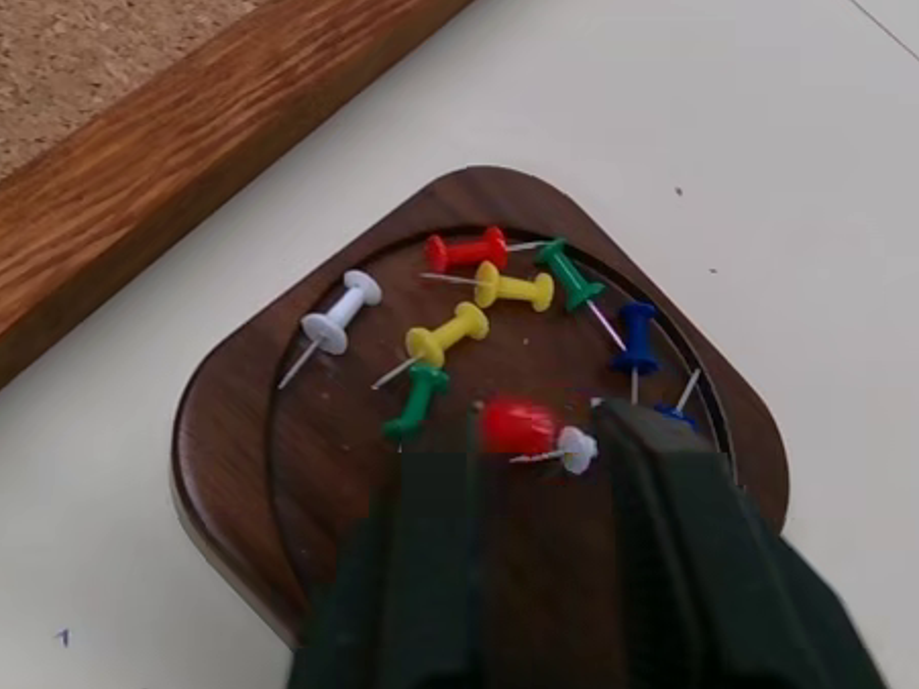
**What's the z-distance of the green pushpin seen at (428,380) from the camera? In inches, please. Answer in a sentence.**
The distance between the lens and the green pushpin seen at (428,380) is 5.2 in.

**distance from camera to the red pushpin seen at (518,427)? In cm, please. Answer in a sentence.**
The red pushpin seen at (518,427) sits 13.3 cm from the camera.

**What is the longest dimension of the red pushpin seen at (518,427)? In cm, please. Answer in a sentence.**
The real-world length of the red pushpin seen at (518,427) comes to approximately 1.3 cm.

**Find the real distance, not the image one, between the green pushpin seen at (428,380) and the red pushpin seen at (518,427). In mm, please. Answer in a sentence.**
The estimated distance from the red pushpin seen at (518,427) to the green pushpin seen at (428,380) is 17 mm.

